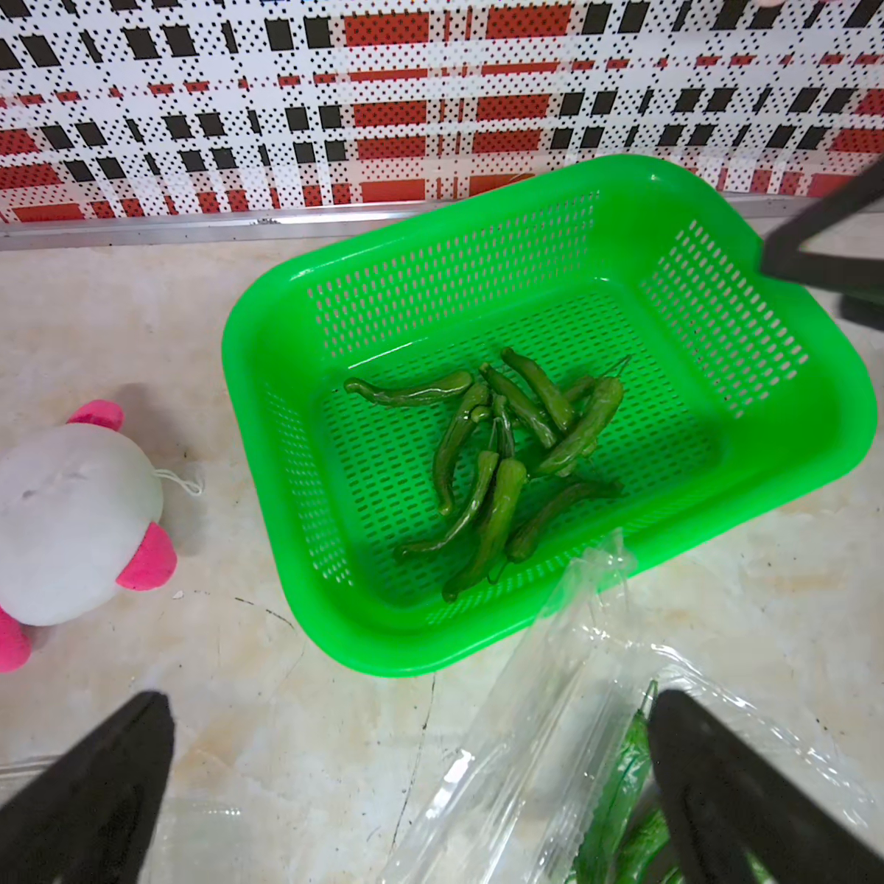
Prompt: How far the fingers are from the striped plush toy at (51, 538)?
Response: 29.0 centimeters

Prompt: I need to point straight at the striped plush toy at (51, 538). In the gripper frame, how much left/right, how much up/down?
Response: left by 21.1 centimeters, down by 9.5 centimeters

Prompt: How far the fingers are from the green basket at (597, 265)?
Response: 44.1 centimeters

